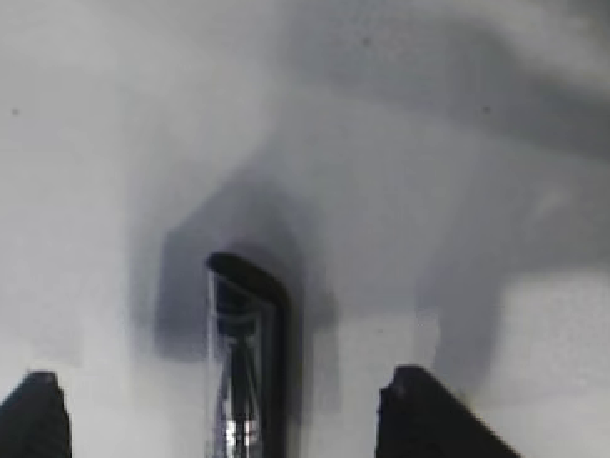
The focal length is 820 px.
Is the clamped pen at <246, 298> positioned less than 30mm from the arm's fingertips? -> Yes.
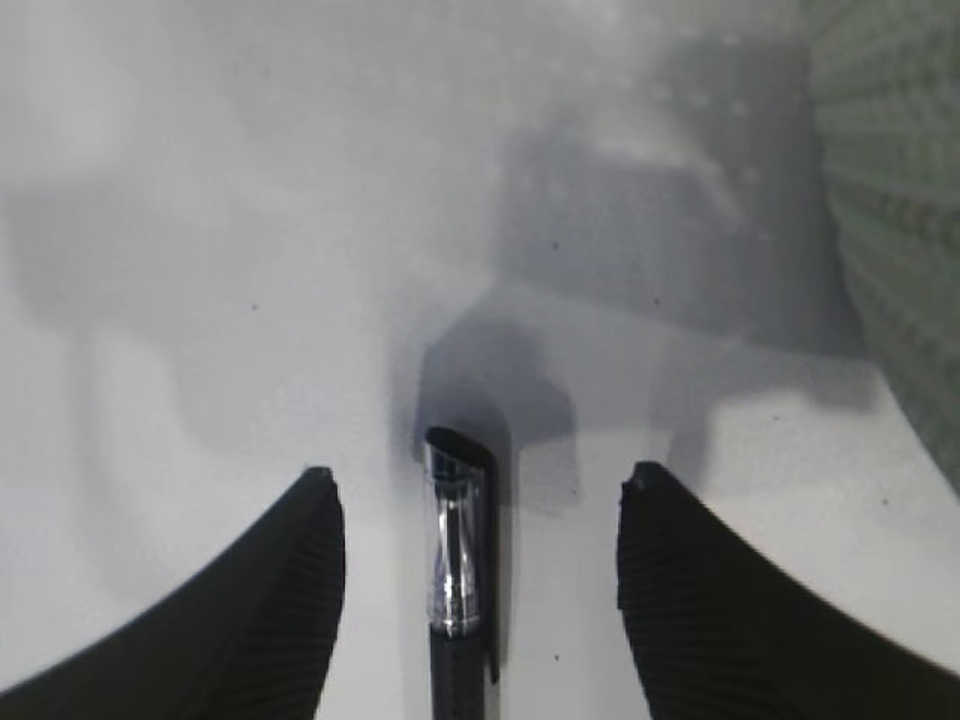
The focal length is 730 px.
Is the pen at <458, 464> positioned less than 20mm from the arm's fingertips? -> Yes.
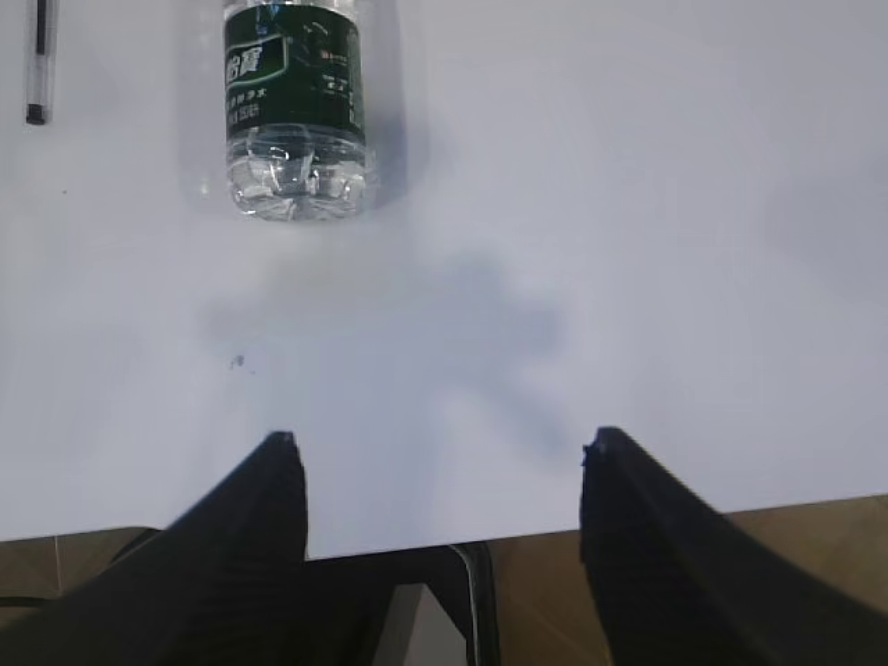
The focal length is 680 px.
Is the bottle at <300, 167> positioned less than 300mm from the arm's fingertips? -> Yes.
